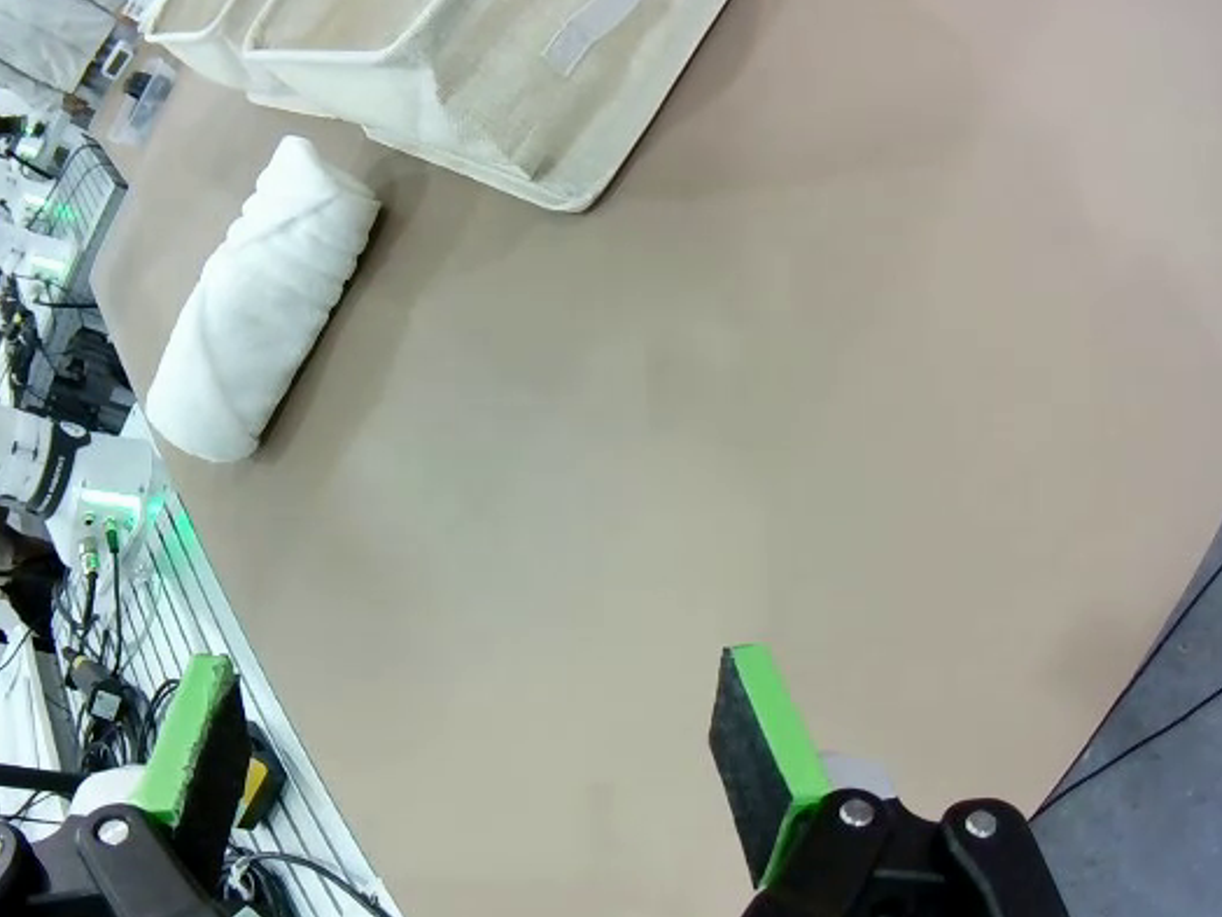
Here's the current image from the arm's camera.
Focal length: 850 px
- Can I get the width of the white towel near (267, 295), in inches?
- The white towel near (267, 295) measures 3.3 inches across.
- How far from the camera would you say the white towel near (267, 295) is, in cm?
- The camera sees the white towel near (267, 295) at a depth of 51.3 centimetres.
